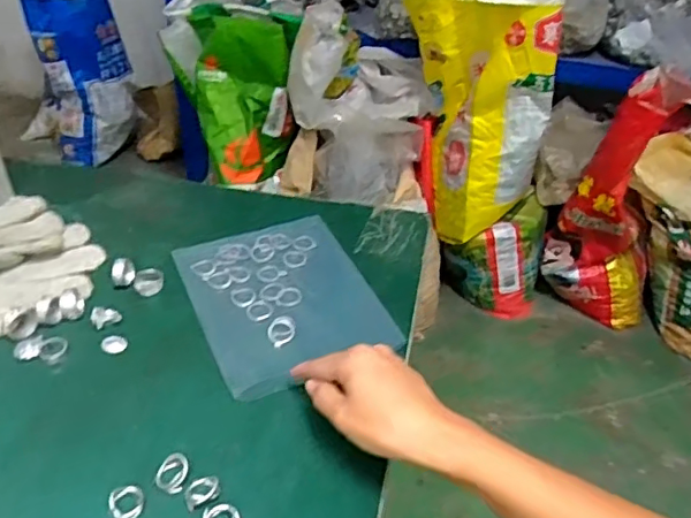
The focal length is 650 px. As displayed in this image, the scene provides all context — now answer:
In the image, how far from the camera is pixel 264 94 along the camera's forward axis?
1.535 m

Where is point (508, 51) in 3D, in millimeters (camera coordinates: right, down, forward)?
(351, -448, 1361)

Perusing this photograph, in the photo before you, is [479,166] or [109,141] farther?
[109,141]

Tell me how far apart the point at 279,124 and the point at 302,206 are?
0.917 metres

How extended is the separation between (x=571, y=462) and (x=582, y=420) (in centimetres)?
9.8

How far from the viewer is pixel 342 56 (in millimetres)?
1403

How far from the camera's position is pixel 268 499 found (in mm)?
424

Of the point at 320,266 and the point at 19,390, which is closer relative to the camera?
the point at 19,390

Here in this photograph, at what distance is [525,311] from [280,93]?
0.818 meters

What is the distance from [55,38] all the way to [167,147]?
0.423m

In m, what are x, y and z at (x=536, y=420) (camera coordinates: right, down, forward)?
(0.427, 0.362, 1.427)

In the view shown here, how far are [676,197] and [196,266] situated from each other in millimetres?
1325

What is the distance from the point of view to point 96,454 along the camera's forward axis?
459mm

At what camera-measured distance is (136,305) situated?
0.570 m

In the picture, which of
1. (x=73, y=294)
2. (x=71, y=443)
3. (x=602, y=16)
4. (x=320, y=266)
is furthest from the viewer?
(x=602, y=16)

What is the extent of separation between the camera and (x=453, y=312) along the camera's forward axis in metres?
1.670

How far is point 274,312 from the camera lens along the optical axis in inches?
22.14

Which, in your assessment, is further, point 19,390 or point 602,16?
point 602,16

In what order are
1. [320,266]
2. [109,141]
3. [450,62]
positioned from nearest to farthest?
[320,266] → [450,62] → [109,141]

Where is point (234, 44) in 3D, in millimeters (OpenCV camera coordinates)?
(-249, -484, 1464)

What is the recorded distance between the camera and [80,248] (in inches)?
24.75

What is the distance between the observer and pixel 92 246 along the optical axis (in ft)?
2.057

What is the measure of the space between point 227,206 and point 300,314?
0.198 meters
